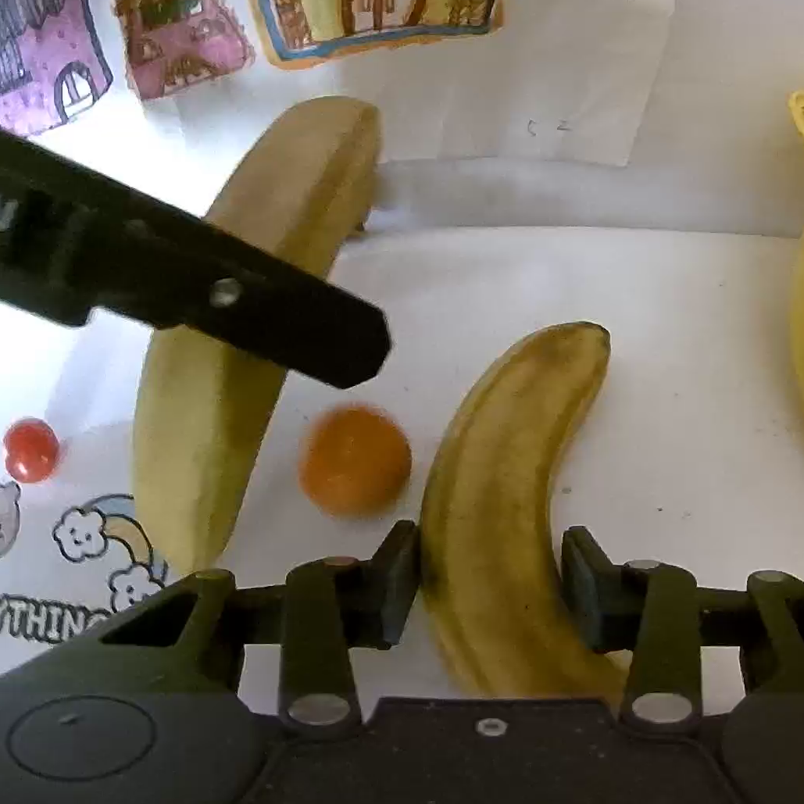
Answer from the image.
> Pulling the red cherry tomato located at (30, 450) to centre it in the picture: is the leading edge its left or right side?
right
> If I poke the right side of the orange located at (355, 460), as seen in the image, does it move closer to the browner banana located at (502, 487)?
no
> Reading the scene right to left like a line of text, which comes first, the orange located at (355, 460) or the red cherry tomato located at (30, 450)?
the orange
